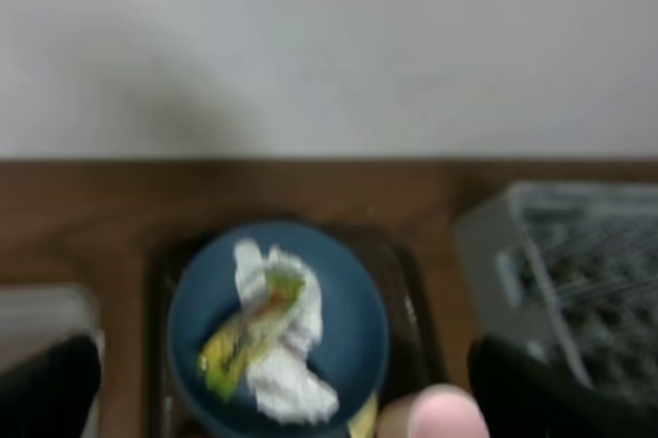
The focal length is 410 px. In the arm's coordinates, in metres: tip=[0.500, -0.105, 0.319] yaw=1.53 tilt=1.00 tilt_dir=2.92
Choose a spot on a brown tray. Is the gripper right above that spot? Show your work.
Brown tray: at (416, 366)
Spot straight below the gripper: (193, 417)
Gap right in the image ≈ 0.231 m
Gap up in the image ≈ 0.054 m
Image right, in the arm's axes = (cos(yaw), sin(yaw)) = (cos(1.53), sin(1.53)) = (0.041, 0.999)
Image up, in the arm's axes = (-sin(yaw), cos(yaw)) = (-0.999, 0.041)
Move = gap right × image right + gap up × image up = 0.231 × (0.041, 0.999) + 0.054 × (-0.999, 0.041) = (-0.044, 0.233) m
New position = tip + move = (0.500, -0.105) + (-0.044, 0.233) = (0.456, 0.128) m
Length of the move = √((-0.044)² + 0.233²) = 0.237 m
Lined up (within 0.02 m)? 0.237 ≥ 0.02, so no
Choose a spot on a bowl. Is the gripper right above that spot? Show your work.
Bowl: at (347, 360)
Spot straight below the gripper: (193, 417)
Gap right in the image ≈ 0.146 m
Gap up in the image ≈ 0.055 m
Image right, in the arm's axes = (cos(yaw), sin(yaw)) = (cos(1.53), sin(1.53)) = (0.041, 0.999)
Image up, in the arm's axes = (-sin(yaw), cos(yaw)) = (-0.999, 0.041)
Move = gap right × image right + gap up × image up = 0.146 × (0.041, 0.999) + 0.055 × (-0.999, 0.041) = (-0.049, 0.148) m
New position = tip + move = (0.500, -0.105) + (-0.049, 0.148) = (0.451, 0.043) m
Length of the move = √((-0.049)² + 0.148²) = 0.156 m
Lined up (within 0.02 m)? 0.156 ≥ 0.02, so no
